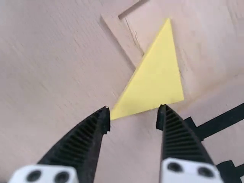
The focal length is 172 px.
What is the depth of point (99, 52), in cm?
15.2
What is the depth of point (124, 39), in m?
0.14
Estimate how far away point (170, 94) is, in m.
0.16
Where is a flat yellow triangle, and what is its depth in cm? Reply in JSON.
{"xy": [152, 84], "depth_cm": 15.7}
